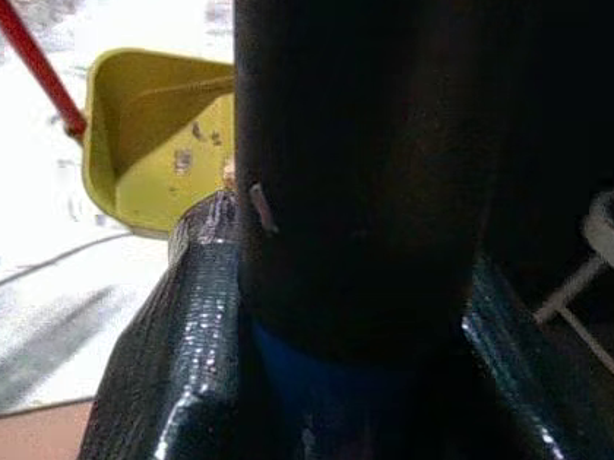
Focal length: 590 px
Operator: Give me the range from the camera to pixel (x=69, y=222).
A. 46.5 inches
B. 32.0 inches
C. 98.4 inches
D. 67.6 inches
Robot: A
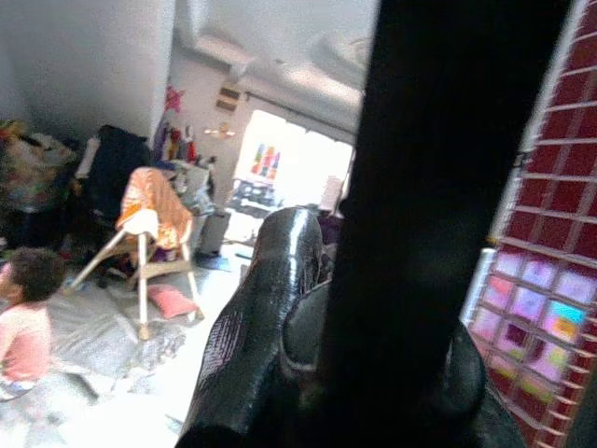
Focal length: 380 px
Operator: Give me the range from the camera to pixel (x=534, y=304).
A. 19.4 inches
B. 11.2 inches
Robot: A
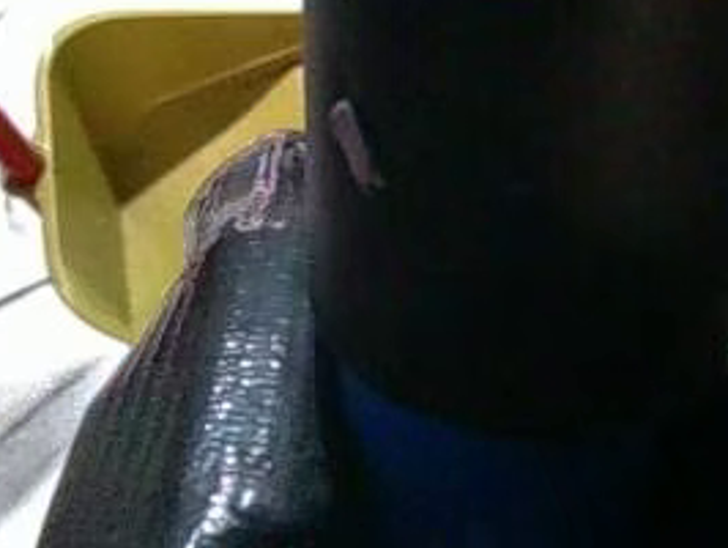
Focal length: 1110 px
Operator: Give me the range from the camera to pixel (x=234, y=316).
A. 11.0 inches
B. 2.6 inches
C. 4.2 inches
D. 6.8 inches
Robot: B
